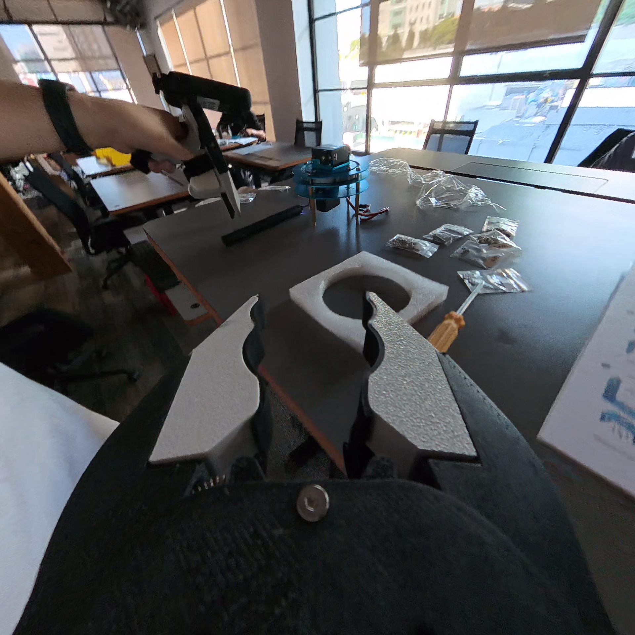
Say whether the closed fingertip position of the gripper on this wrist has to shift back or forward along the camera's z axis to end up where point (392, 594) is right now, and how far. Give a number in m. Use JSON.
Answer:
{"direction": "back", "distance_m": 0.113}

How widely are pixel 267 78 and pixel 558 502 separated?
6400mm

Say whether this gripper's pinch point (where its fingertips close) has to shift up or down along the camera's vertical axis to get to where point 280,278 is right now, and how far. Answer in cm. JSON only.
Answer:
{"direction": "up", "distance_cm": 3.4}

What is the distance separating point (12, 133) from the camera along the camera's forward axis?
0.292 meters

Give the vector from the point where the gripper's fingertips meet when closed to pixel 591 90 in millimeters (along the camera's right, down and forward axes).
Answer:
(2404, -1983, 2186)

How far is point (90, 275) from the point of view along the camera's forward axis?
2.766 m

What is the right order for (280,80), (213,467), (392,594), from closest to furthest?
(392,594)
(213,467)
(280,80)

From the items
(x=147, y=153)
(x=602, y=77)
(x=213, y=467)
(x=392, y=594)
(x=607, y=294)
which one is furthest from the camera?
(x=602, y=77)

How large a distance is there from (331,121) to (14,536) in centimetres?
568.0

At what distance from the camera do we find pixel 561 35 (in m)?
2.315

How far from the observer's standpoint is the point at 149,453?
0.205 feet

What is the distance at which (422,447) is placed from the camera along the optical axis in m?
0.063

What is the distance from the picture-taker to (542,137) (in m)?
2.713

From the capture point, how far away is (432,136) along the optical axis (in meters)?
2.464

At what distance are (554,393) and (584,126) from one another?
3.722 m

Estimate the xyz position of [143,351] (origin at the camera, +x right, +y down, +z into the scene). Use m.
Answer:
(-1.230, 0.242, 1.882)

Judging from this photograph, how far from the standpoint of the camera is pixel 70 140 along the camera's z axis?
1.049 ft

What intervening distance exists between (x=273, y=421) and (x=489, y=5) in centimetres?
416.4

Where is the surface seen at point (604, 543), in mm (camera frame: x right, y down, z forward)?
(138, 109, 128)

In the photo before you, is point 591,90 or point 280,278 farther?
point 591,90

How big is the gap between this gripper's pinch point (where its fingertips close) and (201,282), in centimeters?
23.2

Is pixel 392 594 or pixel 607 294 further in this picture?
pixel 607 294

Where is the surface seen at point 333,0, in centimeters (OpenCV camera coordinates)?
(22.2, -429.9, 361.6)

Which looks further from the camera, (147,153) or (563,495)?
(147,153)

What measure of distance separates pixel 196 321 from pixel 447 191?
91.8 centimetres

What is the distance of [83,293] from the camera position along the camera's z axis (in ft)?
8.261

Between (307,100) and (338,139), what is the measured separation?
0.777 m
